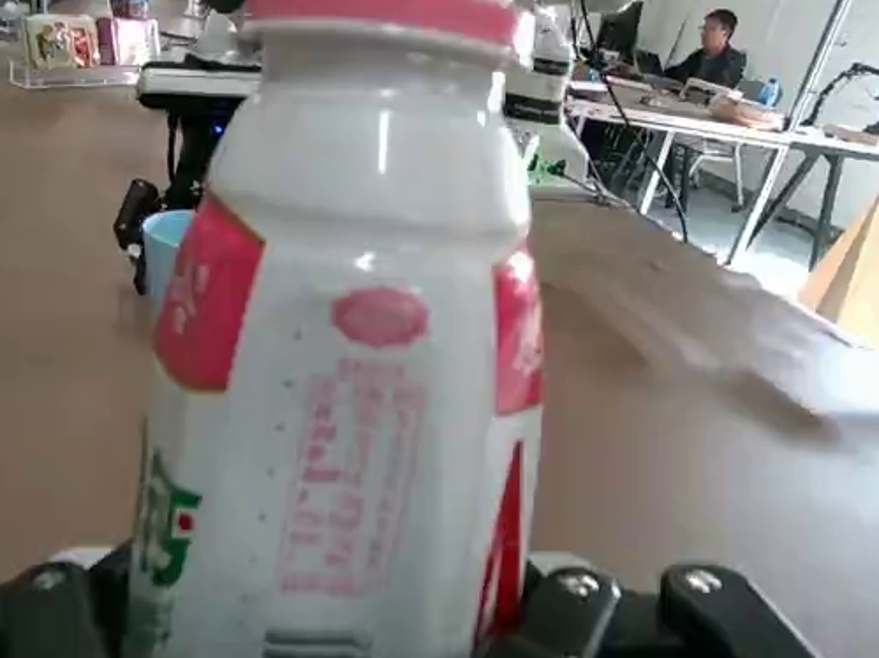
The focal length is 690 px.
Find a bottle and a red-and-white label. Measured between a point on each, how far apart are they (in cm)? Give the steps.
Bottle: at (339, 461), depth ≈ 8.7 cm
Red-and-white label: at (221, 250), depth ≈ 8.8 cm
Offset in the image plane ≈ 3.1 cm
Depth offset = 8.8 − 8.7 = 0.1 cm
Straight-line distance = √(offset in the image plane² + depth offset²) = √(3.1² + 0.1²) = 3.1 cm
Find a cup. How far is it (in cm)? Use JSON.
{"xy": [162, 229], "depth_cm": 50.3}
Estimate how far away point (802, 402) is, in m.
0.605
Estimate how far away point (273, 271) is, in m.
0.085
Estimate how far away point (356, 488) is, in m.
0.088
